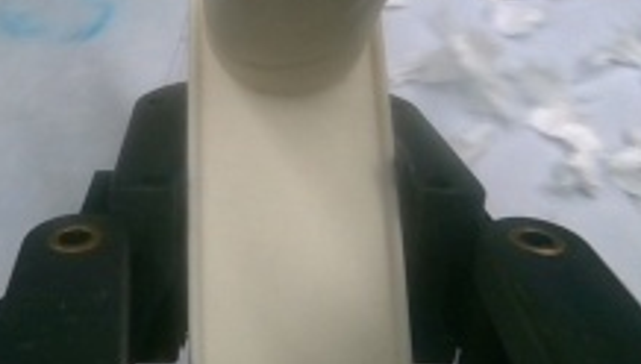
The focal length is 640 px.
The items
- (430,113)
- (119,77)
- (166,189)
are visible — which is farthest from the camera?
(430,113)

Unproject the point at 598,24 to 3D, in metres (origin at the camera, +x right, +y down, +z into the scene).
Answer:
(0.130, -0.076, 0.321)

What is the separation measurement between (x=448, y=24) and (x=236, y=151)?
235 mm

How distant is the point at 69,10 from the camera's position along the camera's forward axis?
0.262 m

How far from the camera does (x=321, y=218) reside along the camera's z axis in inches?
3.35

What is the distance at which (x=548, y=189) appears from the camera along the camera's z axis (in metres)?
0.261

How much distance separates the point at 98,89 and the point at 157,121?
0.541 feet

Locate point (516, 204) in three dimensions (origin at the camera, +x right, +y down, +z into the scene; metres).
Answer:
(0.071, 0.007, 0.255)

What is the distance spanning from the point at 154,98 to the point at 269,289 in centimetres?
4.0

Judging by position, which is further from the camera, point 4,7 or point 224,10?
point 4,7

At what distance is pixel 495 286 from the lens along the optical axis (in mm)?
72

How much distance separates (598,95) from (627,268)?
0.082 metres

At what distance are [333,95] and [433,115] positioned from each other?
18.2 centimetres

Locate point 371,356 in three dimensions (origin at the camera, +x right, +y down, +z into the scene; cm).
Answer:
(0.6, 2.1, 8.0)

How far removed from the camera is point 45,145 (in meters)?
0.225

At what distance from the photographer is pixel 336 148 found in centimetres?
9.0

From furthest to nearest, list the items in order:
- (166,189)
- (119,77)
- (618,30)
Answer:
(618,30), (119,77), (166,189)

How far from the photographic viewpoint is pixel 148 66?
0.833 feet

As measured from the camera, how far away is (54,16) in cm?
25.8

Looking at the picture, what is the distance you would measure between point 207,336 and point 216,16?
4.3 cm

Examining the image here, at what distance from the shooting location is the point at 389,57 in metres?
0.283

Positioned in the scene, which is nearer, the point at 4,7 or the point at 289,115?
the point at 289,115

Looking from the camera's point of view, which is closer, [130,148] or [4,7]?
[130,148]
